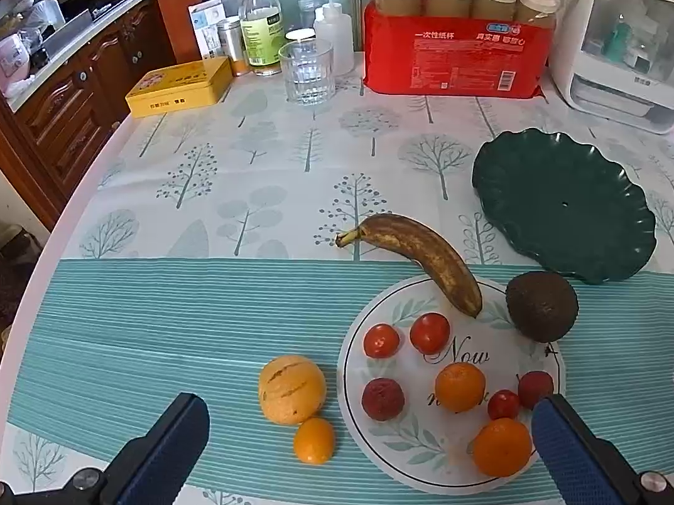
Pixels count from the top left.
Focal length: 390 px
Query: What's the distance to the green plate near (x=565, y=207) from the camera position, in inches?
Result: 16.2 in
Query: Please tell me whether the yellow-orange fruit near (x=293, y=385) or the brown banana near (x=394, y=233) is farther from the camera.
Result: the brown banana
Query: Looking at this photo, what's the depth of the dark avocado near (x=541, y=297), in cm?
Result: 30.1 cm
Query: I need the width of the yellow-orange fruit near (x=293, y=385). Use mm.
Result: 51 mm
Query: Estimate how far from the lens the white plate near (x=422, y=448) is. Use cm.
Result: 29.0 cm
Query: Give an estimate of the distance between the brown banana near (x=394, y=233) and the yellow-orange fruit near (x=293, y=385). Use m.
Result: 0.176 m
